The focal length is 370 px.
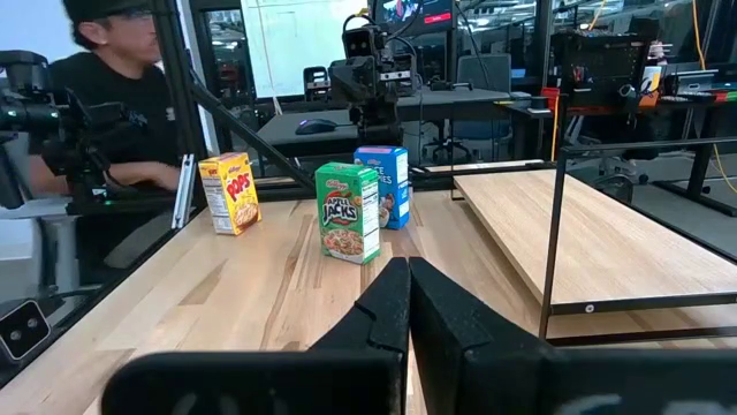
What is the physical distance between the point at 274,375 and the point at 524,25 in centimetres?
407.0

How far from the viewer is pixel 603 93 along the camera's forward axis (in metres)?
2.12

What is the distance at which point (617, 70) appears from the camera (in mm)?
2087

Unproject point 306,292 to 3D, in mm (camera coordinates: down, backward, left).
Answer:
(99, -440, 81)

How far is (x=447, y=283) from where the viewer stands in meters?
0.08

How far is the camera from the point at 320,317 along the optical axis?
0.39 meters

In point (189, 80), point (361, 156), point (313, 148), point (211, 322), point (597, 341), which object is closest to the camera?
point (597, 341)

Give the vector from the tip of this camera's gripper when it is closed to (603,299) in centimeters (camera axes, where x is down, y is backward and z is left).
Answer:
(5.9, -20.5, -18.5)

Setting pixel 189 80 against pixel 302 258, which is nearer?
pixel 302 258

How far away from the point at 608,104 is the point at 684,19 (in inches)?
80.59

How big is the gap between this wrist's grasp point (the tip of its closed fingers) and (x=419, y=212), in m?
0.55

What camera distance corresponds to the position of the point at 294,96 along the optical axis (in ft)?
10.53

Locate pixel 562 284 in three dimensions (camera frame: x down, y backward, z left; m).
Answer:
(0.070, -0.342, -0.173)

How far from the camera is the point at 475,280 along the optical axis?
1.441 feet

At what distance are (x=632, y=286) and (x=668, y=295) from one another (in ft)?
0.09

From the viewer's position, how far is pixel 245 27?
3.01m

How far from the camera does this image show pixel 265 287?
45.4 cm

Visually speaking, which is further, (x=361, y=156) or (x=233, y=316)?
(x=361, y=156)

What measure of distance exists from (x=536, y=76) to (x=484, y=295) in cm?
365.9

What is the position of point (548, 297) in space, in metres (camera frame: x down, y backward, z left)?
(0.072, -0.297, -0.139)

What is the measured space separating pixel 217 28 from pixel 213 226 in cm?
326.8

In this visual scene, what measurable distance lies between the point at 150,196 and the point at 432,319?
0.85 m

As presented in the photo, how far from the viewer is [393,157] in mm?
553

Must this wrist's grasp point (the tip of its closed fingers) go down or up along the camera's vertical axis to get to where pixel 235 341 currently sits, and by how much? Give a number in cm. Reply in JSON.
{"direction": "down", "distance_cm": 11.3}

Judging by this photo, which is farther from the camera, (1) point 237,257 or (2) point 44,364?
(1) point 237,257

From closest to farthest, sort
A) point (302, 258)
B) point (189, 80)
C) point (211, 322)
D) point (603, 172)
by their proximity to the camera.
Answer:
point (211, 322) < point (302, 258) < point (189, 80) < point (603, 172)

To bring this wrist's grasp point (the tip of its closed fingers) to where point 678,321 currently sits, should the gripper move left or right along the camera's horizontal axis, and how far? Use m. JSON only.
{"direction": "right", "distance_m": 0.270}
